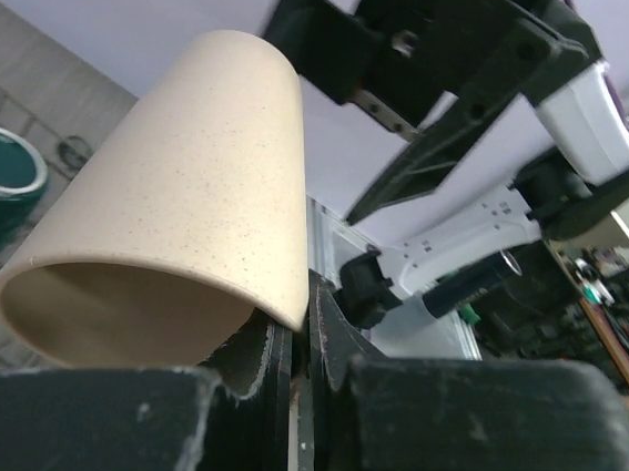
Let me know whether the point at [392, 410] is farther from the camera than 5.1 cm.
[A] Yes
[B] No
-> B
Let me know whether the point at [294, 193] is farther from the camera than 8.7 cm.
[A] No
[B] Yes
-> B
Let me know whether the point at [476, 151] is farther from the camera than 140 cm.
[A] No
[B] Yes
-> A
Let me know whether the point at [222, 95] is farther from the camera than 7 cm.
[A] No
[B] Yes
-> B
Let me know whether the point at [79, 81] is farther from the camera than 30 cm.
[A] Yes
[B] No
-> A
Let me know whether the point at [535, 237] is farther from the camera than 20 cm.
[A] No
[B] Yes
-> B
